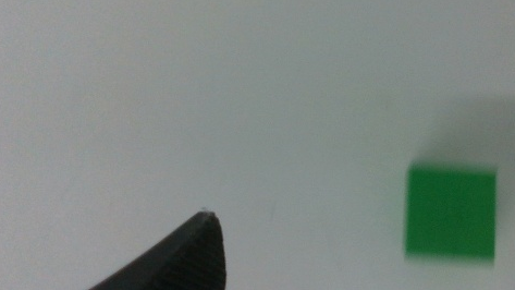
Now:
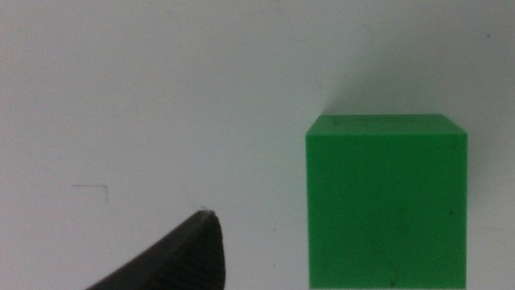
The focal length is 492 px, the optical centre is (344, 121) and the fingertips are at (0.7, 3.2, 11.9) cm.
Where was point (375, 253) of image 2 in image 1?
[443, 238]
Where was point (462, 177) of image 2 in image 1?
[491, 199]
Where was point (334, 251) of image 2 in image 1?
[421, 235]
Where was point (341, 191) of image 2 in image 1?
[425, 203]
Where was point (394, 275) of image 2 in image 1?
[453, 252]
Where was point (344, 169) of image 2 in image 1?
[428, 191]
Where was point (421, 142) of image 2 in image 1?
[470, 177]
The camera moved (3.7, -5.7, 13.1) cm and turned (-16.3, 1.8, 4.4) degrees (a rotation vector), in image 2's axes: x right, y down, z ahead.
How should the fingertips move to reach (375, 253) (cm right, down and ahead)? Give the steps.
Match in image 1: (443, 238)
Lens distortion: small
Without the rotation = (443, 238) rotated by (16.3, -1.8, -4.4) degrees = (428, 89)
Shift in y = 89 − 253 = -164 px
Pixels from centre = 89 − 121 = -32 px
Depth = (focal length × move down − pixels from centre × move ahead) ÷ shift = (492 × (-5.7) − (-32) × 13.1) ÷ (-164) = (-2804.4 − (-419.2)) ÷ (-164) = -2385.2 ÷ (-164) = 14.5 cm
Right of the camera = (x − centre x) × depth ÷ focal length = (375 − 344) × 14.5 ÷ 492 = 0.9 cm
Down from the camera = (y − centre y) × depth ÷ focal length = (253 − 121) × 14.5 ÷ 492 = 3.9 cm
Offset = (right, down, depth) − fingertips = (0.9, 3.9, 14.5) − (0.7, 3.2, 11.9) = (0.2, 0.7, 2.6) cm
Would the fingertips close on that exact spot? no
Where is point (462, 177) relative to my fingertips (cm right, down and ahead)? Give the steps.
Match in image 1: (491, 199)
Lens distortion: small
Without the rotation = (491, 199) rotated by (16.3, -1.8, -4.4) degrees = (474, 47)
Shift in y = 47 − 177 = -130 px
Pixels from centre = 47 − 121 = -74 px
Depth = (focal length × move down − pixels from centre × move ahead) ÷ shift = (492 × (-5.7) − (-74) × 13.1) ÷ (-130) = (-2804.4 − (-969.4)) ÷ (-130) = -1835 ÷ (-130) = 14.1 cm
Right of the camera = (x − centre x) × depth ÷ focal length = (462 − 344) × 14.1 ÷ 492 = 3.4 cm
Down from the camera = (y − centre y) × depth ÷ focal length = (177 − 121) × 14.1 ÷ 492 = 1.6 cm
Offset = (right, down, depth) − fingertips = (3.4, 1.6, 14.1) − (0.7, 3.2, 11.9) = (2.7, -1.6, 2.2) cm
Would the fingertips close on that exact spot? no
